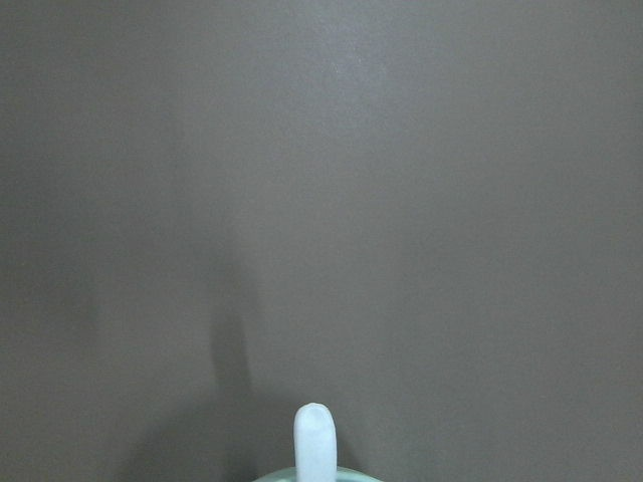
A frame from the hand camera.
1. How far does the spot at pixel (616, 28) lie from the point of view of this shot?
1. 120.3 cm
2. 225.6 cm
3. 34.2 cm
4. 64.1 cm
3. 34.2 cm
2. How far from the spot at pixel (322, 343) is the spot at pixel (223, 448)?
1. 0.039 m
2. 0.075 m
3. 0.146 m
2. 0.075 m
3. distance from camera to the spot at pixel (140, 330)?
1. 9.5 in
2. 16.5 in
1. 9.5 in
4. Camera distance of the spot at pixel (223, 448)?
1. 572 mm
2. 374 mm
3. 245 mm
3. 245 mm
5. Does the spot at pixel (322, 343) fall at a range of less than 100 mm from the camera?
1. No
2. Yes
1. No
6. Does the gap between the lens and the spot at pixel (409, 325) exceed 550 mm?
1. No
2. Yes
1. No
